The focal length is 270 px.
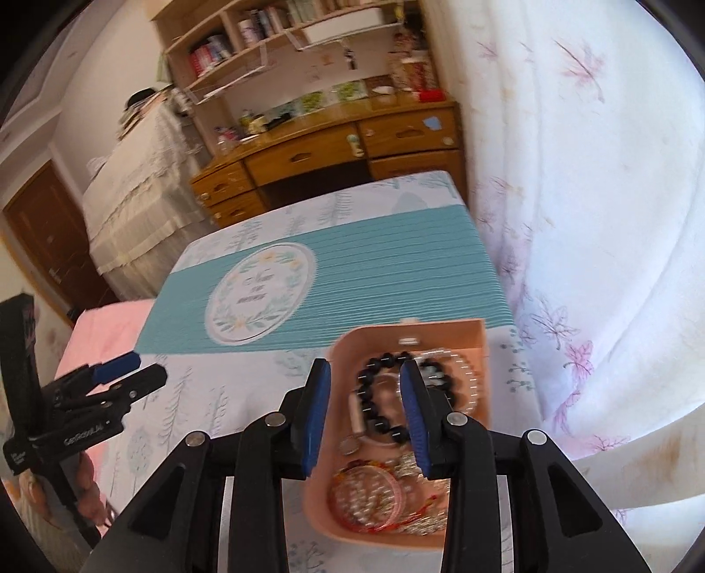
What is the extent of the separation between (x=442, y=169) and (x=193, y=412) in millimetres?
1016

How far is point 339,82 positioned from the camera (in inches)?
41.67

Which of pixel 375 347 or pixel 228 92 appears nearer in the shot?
pixel 375 347

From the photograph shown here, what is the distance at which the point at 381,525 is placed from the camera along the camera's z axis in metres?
0.155

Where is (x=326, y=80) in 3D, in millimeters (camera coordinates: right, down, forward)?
(-197, -1169, 1054)

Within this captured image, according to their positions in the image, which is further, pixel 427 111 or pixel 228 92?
pixel 228 92

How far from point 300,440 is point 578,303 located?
377 millimetres

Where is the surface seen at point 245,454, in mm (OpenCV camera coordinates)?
(-33, 42, 61)

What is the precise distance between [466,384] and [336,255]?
257 millimetres

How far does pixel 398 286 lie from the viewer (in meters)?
0.320

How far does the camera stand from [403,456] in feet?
0.612

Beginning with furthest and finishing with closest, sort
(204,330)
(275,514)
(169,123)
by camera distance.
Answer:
1. (169,123)
2. (204,330)
3. (275,514)

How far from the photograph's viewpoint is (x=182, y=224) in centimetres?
108.9

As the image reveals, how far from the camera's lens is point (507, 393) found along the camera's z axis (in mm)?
207

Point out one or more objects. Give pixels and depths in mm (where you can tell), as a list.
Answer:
- black bead bracelet (378, 396)
- printed table (220, 396): 285 mm
- pink jewelry box (440, 334): 228 mm

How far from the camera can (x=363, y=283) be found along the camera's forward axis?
33.9 centimetres

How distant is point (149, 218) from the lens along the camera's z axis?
104.7cm

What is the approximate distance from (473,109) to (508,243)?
335 millimetres
